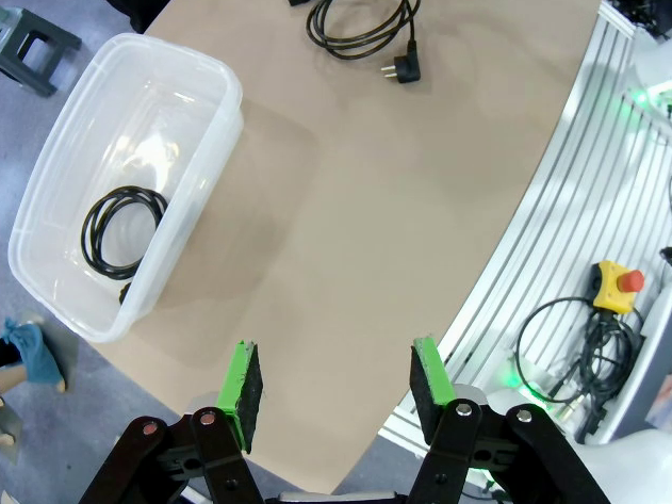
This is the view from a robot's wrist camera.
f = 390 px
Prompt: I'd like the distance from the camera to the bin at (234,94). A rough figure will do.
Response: ~37 cm

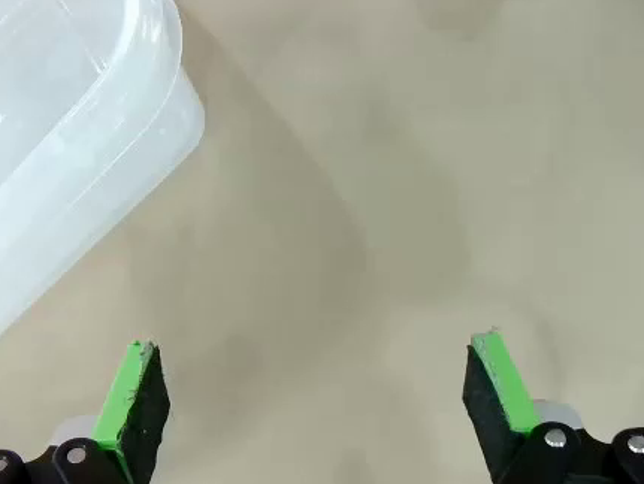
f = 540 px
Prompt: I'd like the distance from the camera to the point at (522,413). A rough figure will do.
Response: ~11 cm

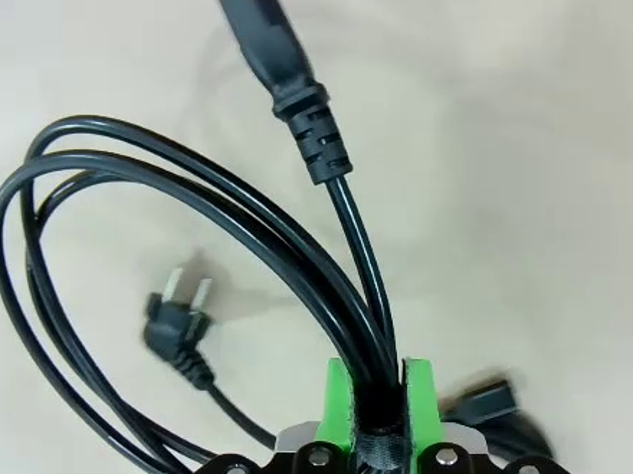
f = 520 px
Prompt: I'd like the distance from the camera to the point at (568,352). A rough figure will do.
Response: ~26 cm

